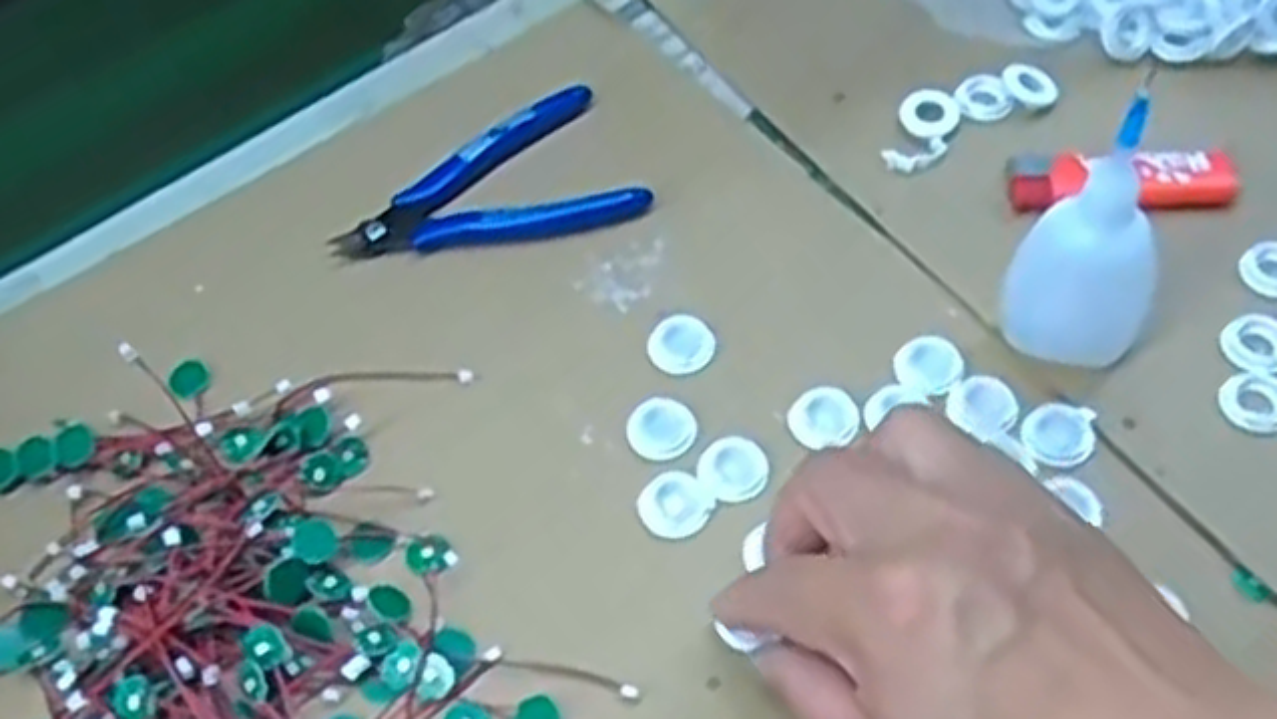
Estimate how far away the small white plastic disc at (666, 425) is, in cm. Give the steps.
Edges: (625, 429), (697, 429)
Actual size ≈ 2.5 cm
Size in the image = 697 - 625 = 72 px
Focal length ≈ 1350 px
Depth = focal length · actual size / size in the image = 1350 · 2.5 / 72 = 46.9 cm
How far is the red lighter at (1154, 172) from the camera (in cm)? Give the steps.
Edges: (1008, 183), (1238, 178)
Actual size ≈ 8.6 cm
Size in the image = √((1238 - 1008)² + (183 - 178)²) = 230 px
Depth = focal length · actual size / size in the image = 1350 · 8.6 / 230 = 50.5 cm
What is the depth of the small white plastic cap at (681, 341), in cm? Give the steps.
Edges: (646, 344), (717, 344)
Actual size ≈ 2.5 cm
Size in the image = 717 - 646 = 71 px
Depth = focal length · actual size / size in the image = 1350 · 2.5 / 71 = 47.5 cm
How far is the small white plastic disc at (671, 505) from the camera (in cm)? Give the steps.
Edges: (649, 532), (699, 482)
Actual size ≈ 2.3 cm
Size in the image = √((699 - 649)² + (532 - 482)²) = 71 px
Depth = focal length · actual size / size in the image = 1350 · 2.3 / 71 = 43.7 cm
